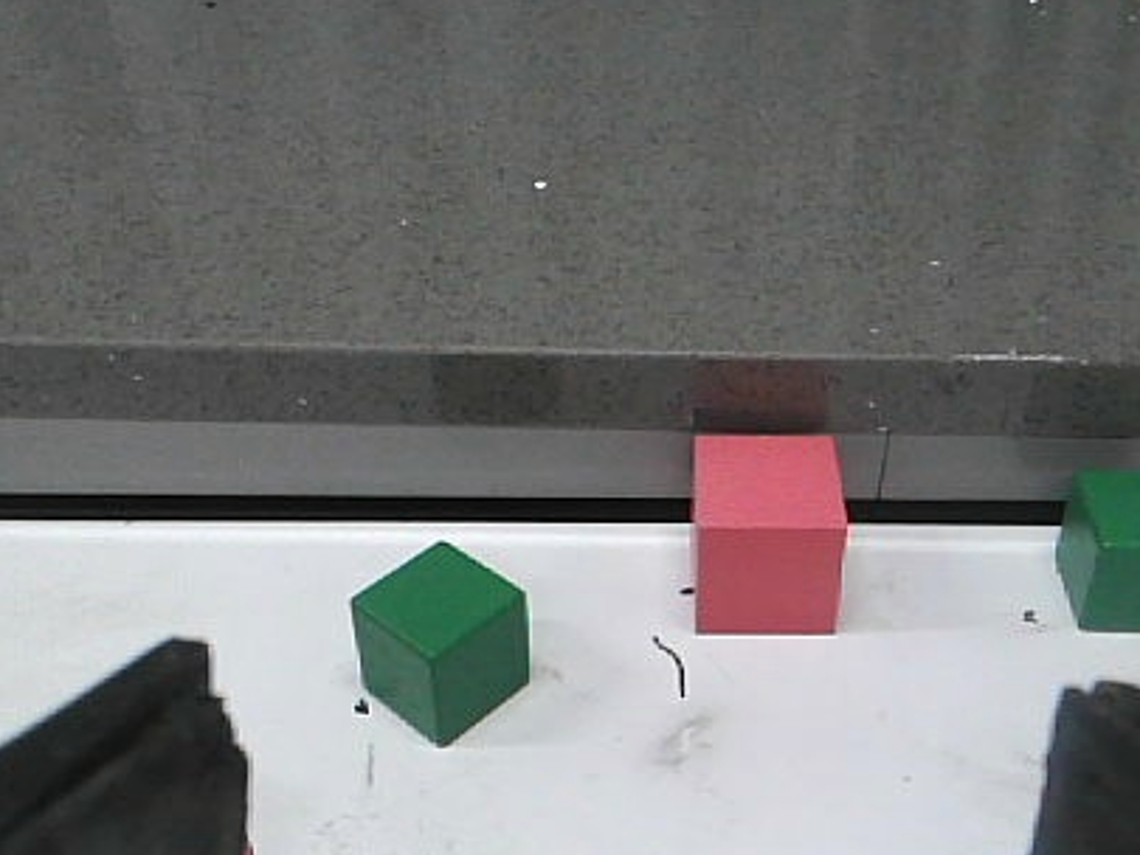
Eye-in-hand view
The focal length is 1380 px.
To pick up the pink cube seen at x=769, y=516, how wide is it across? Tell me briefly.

I'd say 2.3 in.

